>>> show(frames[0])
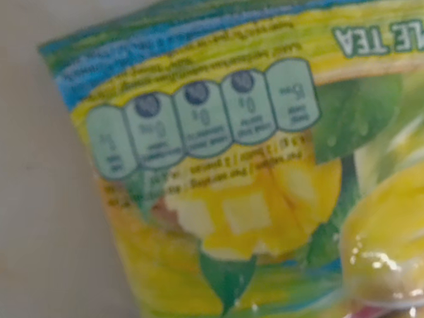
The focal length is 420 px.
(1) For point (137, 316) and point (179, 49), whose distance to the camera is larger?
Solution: Point (137, 316)
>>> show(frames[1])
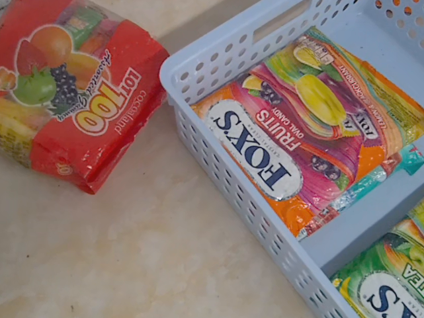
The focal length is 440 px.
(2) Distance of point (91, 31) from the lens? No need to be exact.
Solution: 0.37 metres
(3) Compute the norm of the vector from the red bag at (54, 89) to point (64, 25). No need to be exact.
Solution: 0.06 metres
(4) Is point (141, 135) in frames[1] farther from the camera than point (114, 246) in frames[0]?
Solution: Yep
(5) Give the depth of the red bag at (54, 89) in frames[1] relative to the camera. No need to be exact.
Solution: 0.35 metres
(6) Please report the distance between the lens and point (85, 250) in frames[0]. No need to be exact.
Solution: 0.09 metres
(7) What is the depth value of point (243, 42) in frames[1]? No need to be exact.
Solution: 0.36 metres
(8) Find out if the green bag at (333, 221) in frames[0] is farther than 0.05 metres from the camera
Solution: Yep
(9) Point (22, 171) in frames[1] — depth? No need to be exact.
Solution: 0.37 metres
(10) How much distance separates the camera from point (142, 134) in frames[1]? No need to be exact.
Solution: 0.39 metres
